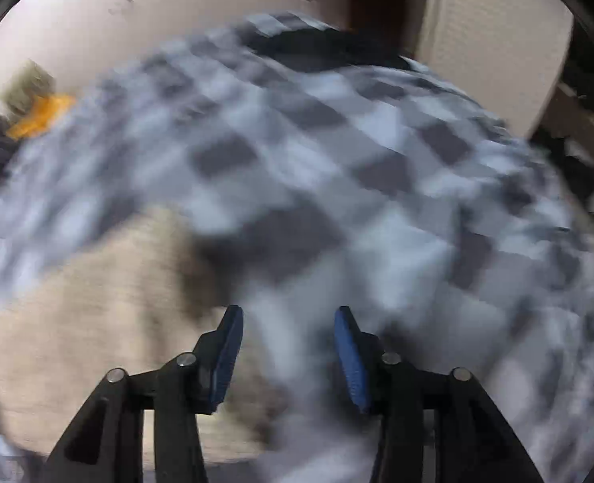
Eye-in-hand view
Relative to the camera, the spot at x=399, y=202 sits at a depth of 10.3 inches.
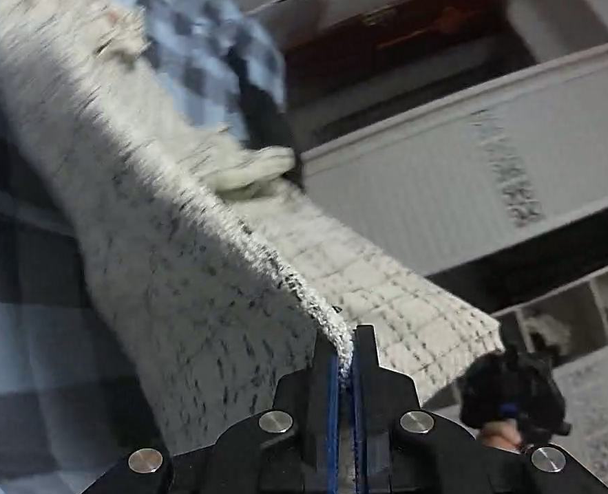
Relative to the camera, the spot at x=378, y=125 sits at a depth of 95.6 inches.
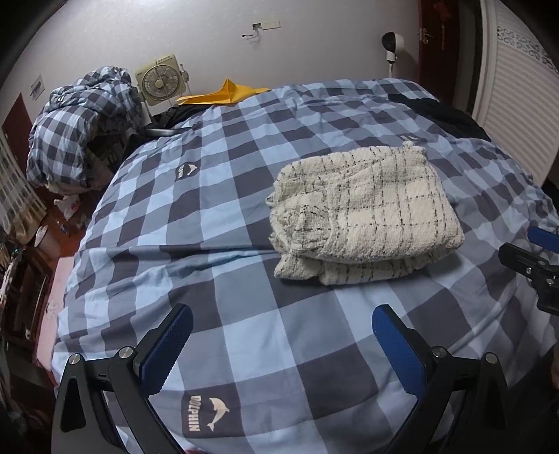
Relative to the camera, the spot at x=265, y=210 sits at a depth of 15.2 inches.
